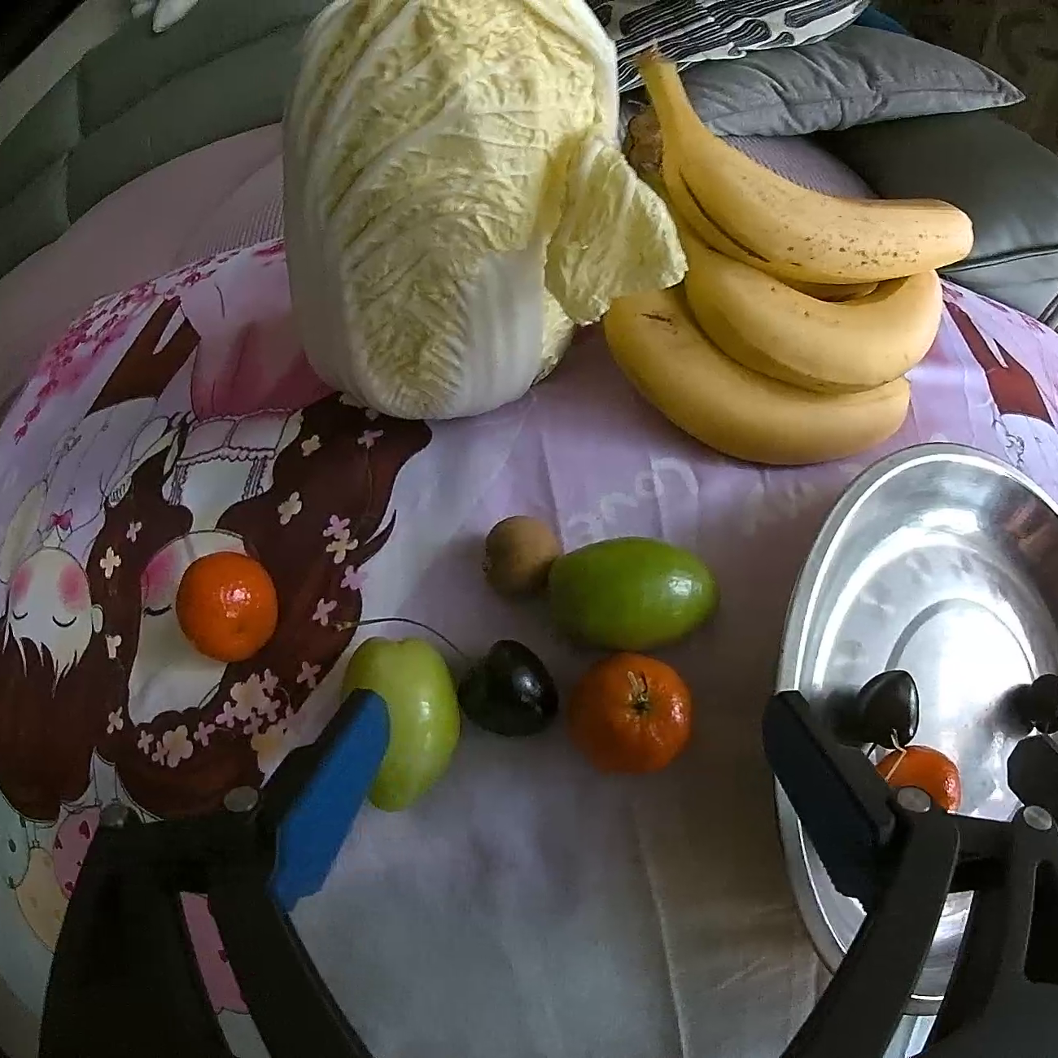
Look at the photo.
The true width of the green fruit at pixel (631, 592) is 3.5 centimetres.
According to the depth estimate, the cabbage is 10.1 centimetres from the camera.
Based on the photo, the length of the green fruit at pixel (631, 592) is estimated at 5.4 centimetres.
